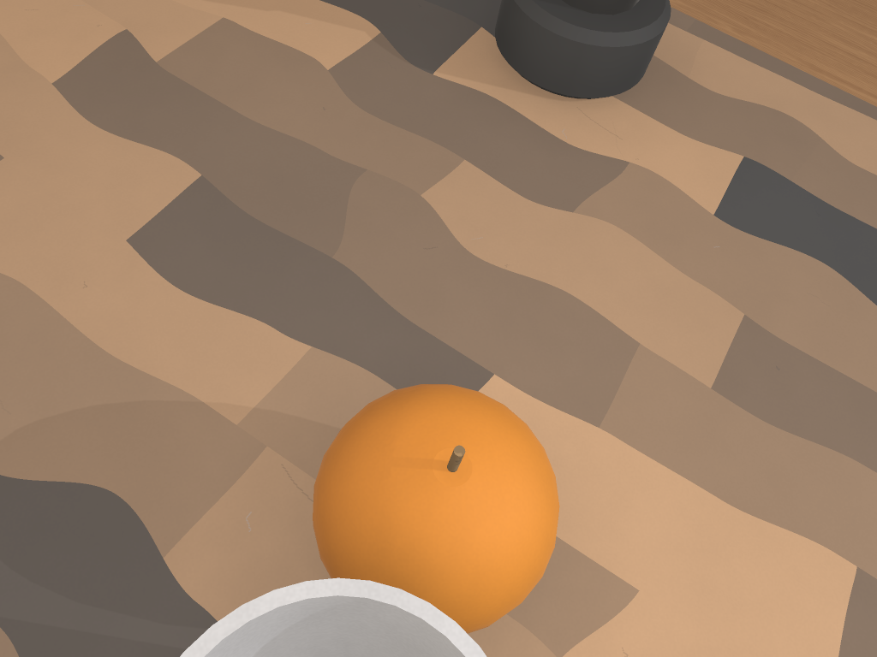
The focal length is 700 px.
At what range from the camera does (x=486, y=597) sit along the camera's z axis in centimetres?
15.8

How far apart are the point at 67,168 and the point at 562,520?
0.714ft

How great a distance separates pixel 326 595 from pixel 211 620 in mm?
84

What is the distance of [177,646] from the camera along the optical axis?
0.185 metres

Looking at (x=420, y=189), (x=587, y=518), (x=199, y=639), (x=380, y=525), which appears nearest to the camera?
(x=199, y=639)

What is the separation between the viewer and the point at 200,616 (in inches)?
7.46

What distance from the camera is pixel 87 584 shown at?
19.0 centimetres

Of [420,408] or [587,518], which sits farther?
[587,518]

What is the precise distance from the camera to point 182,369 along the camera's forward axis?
8.87 inches

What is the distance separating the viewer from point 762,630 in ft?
0.680

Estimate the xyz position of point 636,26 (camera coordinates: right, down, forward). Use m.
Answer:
(0.083, -0.127, 0.294)

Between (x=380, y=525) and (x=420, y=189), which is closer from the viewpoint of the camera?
(x=380, y=525)

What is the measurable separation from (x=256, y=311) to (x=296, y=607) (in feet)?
0.436

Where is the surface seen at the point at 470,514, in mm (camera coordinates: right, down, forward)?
(7, 41, 155)

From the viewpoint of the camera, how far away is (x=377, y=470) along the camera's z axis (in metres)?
0.160

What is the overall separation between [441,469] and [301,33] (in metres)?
0.237

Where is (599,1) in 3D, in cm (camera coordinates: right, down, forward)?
(6.7, -13.6, 29.0)

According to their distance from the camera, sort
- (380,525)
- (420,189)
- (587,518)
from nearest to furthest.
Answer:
(380,525) < (587,518) < (420,189)

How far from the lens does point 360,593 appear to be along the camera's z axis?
0.125 metres

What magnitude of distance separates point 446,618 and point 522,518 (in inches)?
1.58

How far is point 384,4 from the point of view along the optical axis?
1.100 feet

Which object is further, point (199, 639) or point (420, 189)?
point (420, 189)

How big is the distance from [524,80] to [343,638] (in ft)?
0.841
